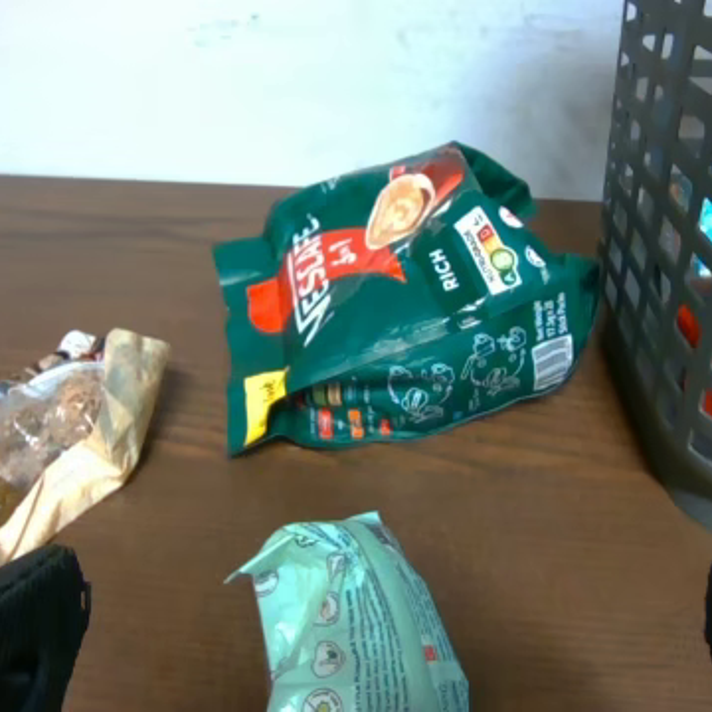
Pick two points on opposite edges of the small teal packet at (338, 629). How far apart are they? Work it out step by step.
Real size ≈ 5.9 cm
Endpoints: (267, 652), (431, 601)
Size in the image = sqrt((431 - 267)^2 + (652 - 601)^2) = 172 px
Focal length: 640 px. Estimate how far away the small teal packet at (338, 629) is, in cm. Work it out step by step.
Distance from the camera = focal length * real size / size in the image = 640 * 5.9 / 172 = 22.0 cm
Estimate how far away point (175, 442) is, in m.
0.338
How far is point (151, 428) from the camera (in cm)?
34.5
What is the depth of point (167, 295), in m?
0.453
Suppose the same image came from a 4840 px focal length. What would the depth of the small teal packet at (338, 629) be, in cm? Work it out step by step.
Distance from the camera = focal length * real size / size in the image = 4840 * 5.9 / 172 = 166.0 cm
